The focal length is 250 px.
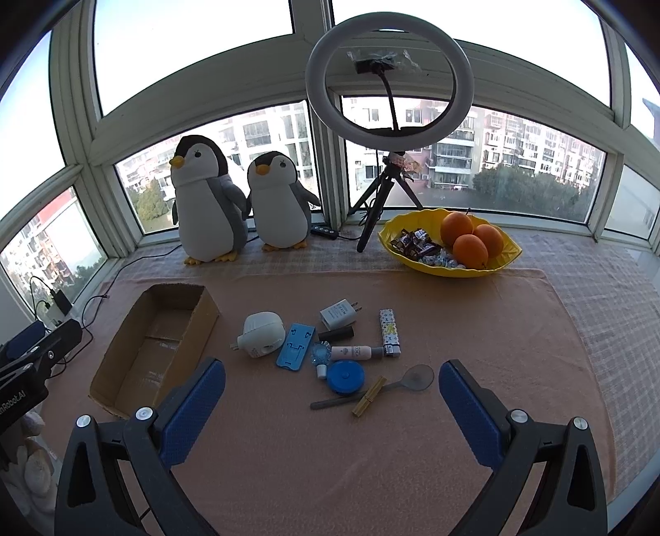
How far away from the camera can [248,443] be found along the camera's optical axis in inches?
10.50

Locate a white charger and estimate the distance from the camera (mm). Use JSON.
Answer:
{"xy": [339, 314], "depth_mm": 382}

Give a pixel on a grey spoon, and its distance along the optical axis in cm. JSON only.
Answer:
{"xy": [388, 386], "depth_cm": 30.9}

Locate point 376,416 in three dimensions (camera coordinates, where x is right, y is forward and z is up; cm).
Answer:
(5.6, 28.4, -16.1)

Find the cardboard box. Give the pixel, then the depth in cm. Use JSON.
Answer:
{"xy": [153, 342], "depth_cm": 38.9}

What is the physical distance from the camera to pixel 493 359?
31.2 cm

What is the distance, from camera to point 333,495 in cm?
21.5

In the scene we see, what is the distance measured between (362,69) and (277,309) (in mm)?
452

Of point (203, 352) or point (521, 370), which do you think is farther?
point (203, 352)

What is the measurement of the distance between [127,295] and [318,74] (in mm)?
654

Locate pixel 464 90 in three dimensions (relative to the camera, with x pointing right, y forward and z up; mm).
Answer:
(198, 256, 291)

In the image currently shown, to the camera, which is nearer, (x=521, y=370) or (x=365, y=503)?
(x=365, y=503)

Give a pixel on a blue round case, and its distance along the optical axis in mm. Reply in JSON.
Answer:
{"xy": [345, 376], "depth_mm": 317}

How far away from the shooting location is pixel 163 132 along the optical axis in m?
0.436

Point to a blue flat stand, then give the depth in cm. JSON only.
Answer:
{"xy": [296, 345], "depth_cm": 36.8}

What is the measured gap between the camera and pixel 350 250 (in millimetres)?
537

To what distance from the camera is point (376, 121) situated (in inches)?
18.08

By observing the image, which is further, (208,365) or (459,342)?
(459,342)

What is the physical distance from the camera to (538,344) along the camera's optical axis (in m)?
0.311

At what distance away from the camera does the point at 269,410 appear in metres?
0.302

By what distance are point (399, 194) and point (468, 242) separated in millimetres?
250

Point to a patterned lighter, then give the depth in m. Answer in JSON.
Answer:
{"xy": [390, 333], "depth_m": 0.361}

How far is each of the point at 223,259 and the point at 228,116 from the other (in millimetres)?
339
